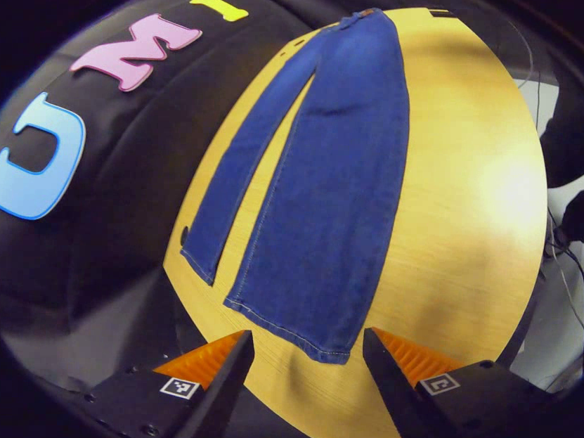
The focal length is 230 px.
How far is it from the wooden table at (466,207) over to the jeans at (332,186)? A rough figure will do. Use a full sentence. Between the wooden table at (466,207) and the jeans at (332,186), the distance is 139mm.
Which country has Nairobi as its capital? Nairobi is the capital of Kenya.
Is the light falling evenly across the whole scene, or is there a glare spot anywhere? The light is uneven, with a bright glare spot on the right side of the yellowish surface.
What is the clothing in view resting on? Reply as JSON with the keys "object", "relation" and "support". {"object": "blue jeans", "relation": "on", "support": "wooden table"}
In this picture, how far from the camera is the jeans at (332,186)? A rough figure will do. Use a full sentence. The picture puts the jeans at (332,186) at a depth of 238mm.
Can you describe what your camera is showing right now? A wide-angle view shows a pair of blue jeans laid out on a light wooden table, with my two gripper fingers with orange ridged pads at the bottom and colorful letters on a black surface at the upper left.
